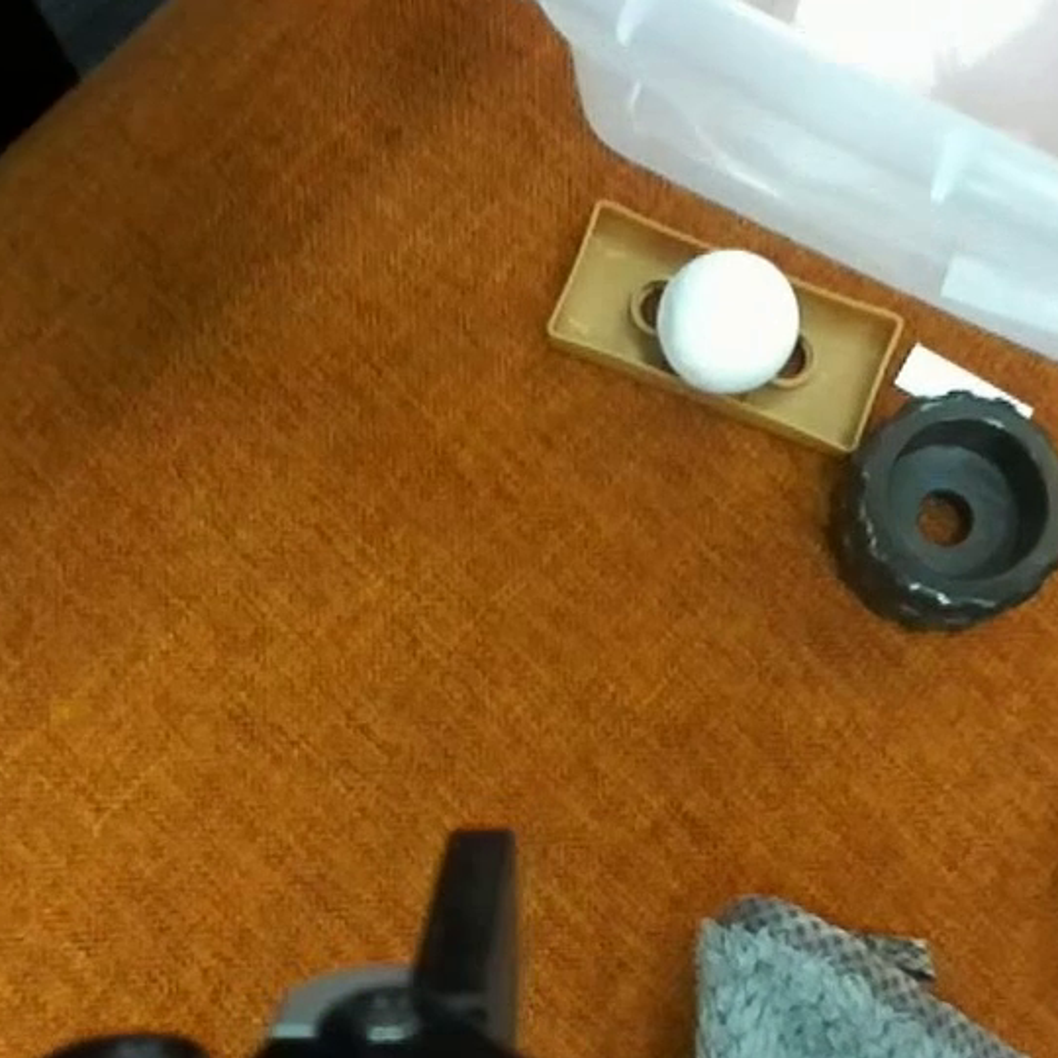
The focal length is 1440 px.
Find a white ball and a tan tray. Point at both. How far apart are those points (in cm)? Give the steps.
White ball: pixel (727, 322), depth ≈ 35.5 cm
Tan tray: pixel (835, 361), depth ≈ 38.5 cm
Gap across the image ≈ 3.0 cm
Depth gap = 38.5 − 35.5 = 3.0 cm
Straight-line distance = √(gap across the image² + depth gap²) = √(3.0² + 3.0²) = 4.2 cm
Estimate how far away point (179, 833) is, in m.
0.36
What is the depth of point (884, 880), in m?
0.37
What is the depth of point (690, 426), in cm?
38.3
